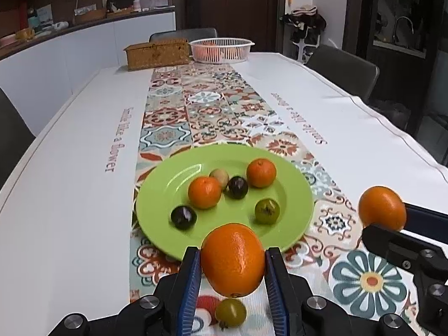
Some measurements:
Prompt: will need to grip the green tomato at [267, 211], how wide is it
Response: Around 1.2 inches

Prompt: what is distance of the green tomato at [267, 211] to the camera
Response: Around 11.3 inches

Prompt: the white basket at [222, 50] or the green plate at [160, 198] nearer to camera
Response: The green plate

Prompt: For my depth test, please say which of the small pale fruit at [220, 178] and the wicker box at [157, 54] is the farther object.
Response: The wicker box

